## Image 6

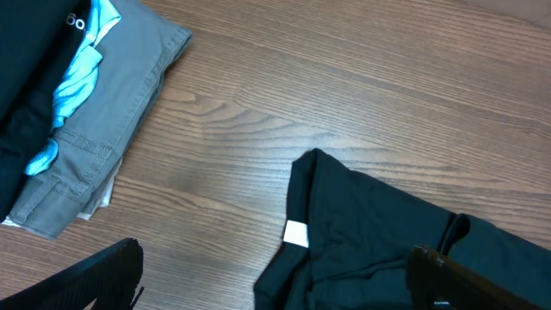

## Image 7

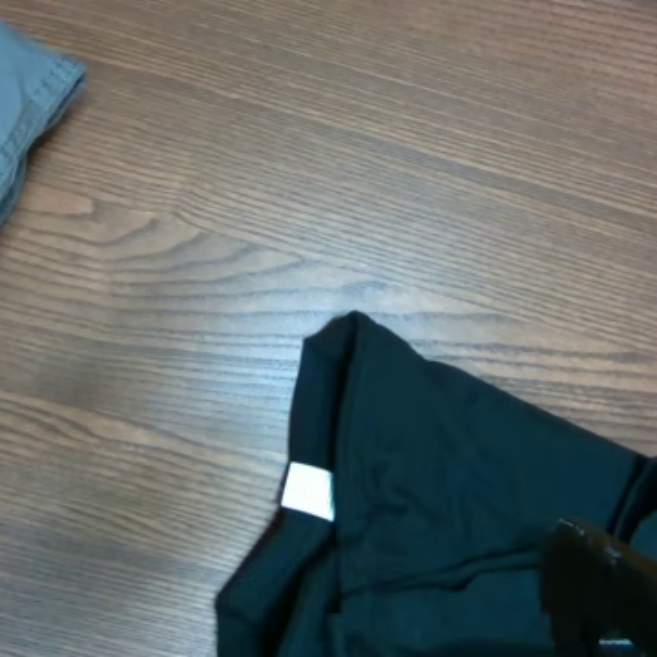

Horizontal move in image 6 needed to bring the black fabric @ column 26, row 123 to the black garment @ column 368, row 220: right.
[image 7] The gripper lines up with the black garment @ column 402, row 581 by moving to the right.
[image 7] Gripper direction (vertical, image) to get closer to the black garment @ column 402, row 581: down.
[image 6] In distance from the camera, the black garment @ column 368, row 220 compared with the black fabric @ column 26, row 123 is farther.
